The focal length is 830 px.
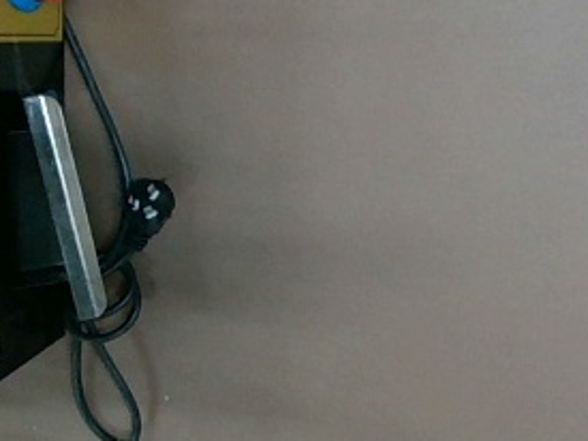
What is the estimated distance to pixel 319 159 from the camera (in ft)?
2.02

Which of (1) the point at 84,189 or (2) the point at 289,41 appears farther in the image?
(1) the point at 84,189

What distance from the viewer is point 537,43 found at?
0.56m

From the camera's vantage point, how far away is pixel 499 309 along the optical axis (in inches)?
23.83

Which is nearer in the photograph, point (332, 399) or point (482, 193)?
point (482, 193)

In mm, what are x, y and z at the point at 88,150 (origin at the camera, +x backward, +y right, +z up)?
(-653, -148, 51)

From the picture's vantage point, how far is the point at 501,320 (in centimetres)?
60.6

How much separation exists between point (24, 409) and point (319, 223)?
29.8 centimetres

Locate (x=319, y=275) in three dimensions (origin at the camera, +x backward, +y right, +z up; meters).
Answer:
(-0.634, 0.021, -0.041)

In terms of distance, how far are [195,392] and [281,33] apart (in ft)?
0.95

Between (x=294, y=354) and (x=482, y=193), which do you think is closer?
(x=482, y=193)

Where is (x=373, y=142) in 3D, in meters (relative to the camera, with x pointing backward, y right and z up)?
(-0.602, 0.058, 0.057)

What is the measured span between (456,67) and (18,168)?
296mm

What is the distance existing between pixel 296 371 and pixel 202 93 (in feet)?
0.73

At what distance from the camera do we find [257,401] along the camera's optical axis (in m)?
0.67

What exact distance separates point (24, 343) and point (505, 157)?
1.181 feet

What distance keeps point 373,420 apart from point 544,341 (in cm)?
14.8

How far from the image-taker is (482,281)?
60.4 cm

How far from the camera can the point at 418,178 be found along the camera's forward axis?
60.0cm

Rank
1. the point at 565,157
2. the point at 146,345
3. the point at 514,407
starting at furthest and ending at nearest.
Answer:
1. the point at 146,345
2. the point at 514,407
3. the point at 565,157

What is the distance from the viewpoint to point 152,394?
2.275ft

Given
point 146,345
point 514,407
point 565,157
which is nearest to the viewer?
point 565,157

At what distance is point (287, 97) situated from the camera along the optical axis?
2.005 ft
